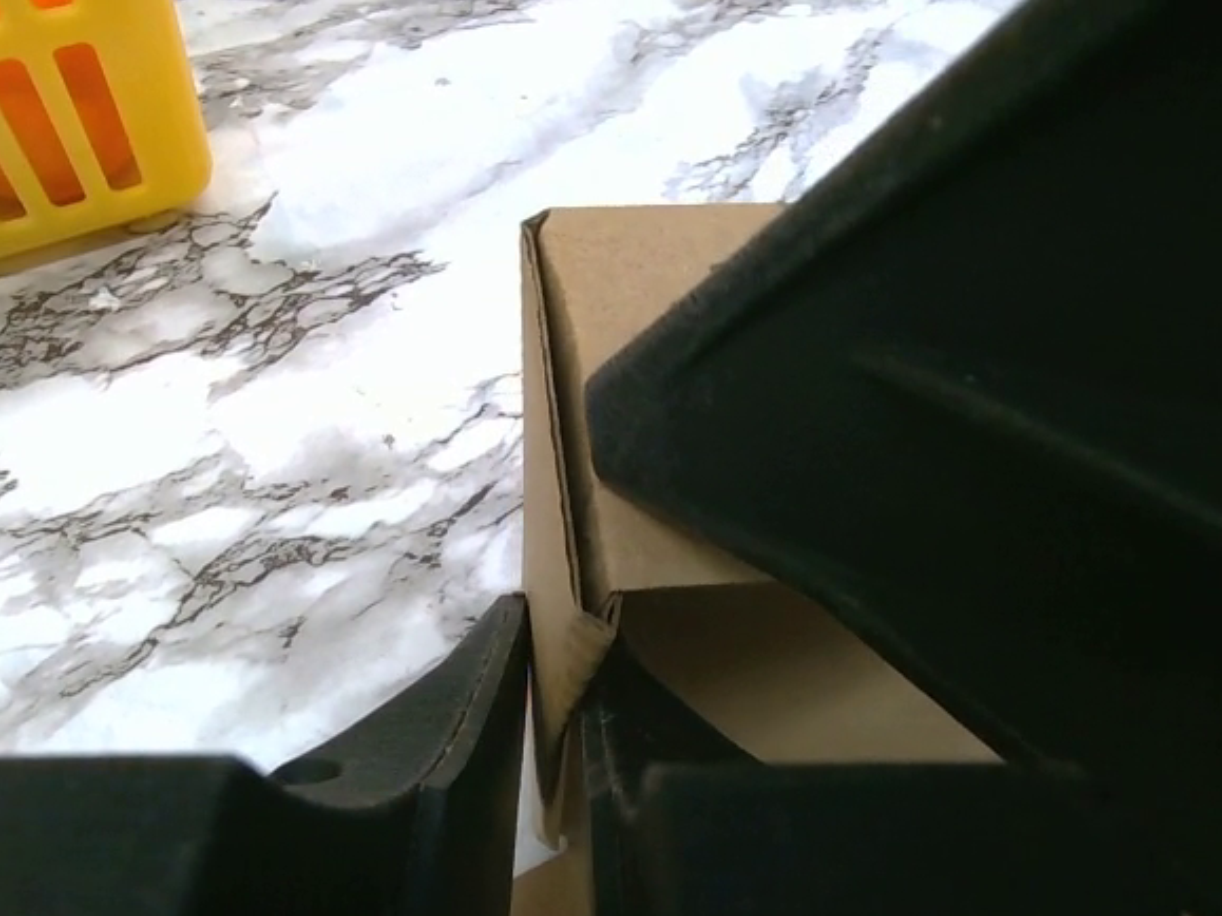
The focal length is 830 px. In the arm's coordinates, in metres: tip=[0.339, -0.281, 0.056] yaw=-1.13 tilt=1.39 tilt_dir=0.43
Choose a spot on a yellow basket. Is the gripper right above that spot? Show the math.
Yellow basket: pixel (55, 123)
Going straight down, the gripper lands at: (552, 618)
Offset right in the picture ≈ -0.118 m
Offset up in the picture ≈ 0.114 m
Picture right, in the arm's axes = (cos(yaw), sin(yaw)) = (cos(-1.13), sin(-1.13)) = (0.427, -0.904)
Picture up, in the arm's axes = (-sin(yaw), cos(yaw)) = (0.904, 0.427)
Move = offset right × picture right + offset up × picture up = -0.118 × (0.427, -0.904) + 0.114 × (0.904, 0.427) = (0.053, 0.155) m
Goal = tip + move = (0.339, -0.281) + (0.053, 0.155) = (0.392, -0.126) m
Distance to move = √(0.053² + 0.155²) = 0.164 m
Lined up (within 0.02 m)? 0.164 ≥ 0.02, so no
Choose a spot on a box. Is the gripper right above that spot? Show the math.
Box: pixel (754, 653)
Going straight down, the gripper lands at: (552, 618)
Offset right in the picture ≈ 0.045 m
Offset up in the picture ≈ 0.006 m, after correcting for the viewing angle (in raw pixels, the point is below the landing spot)
Picture right, in the arm's axes = (cos(yaw), sin(yaw)) = (cos(-1.13), sin(-1.13)) = (0.427, -0.904)
Picture up, in the arm's axes = (-sin(yaw), cos(yaw)) = (0.904, 0.427)
Move = offset right × picture right + offset up × picture up = 0.045 × (0.427, -0.904) + 0.006 × (0.904, 0.427) = (0.025, -0.038) m
Goal = tip + move = (0.339, -0.281) + (0.025, -0.038) = (0.364, -0.319) m
Distance to move = √(0.025² + (-0.038)²) = 0.045 m
Lined up (within 0.02 m)? 0.045 ≥ 0.02, so no
